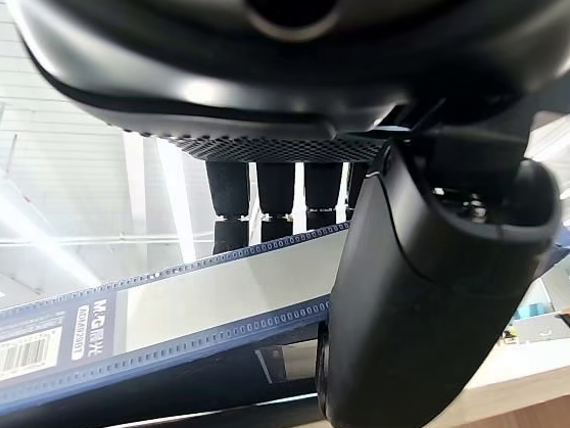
Query: Tell me the distance from the viewpoint to the surface at 175,376.
A. 11.2 cm B. 23.5 cm
Result: A. 11.2 cm
Query: Depth estimate for the surface at 26,344, please.
A. 12.1 cm B. 1.8 cm C. 3.4 cm D. 6.4 cm
Result: A. 12.1 cm
Query: Estimate, in the real 3D scene, the distance from the surface at 466,184 to the surface at 327,148.
A. 17.2 cm B. 8.6 cm C. 4.3 cm D. 34.4 cm
Result: C. 4.3 cm
Query: How far off is the surface at 428,294 from whoever took this picture?
A. 5.8 cm B. 9.7 cm
Result: A. 5.8 cm
Query: How far off is the surface at 466,184 from whoever took this picture?
A. 3.4 cm B. 10.1 cm C. 2.0 cm D. 5.9 cm
Result: D. 5.9 cm
Query: Who's farther from the camera here, the surface at 370,293 or the surface at 327,148?
A. the surface at 327,148 B. the surface at 370,293
Result: A. the surface at 327,148
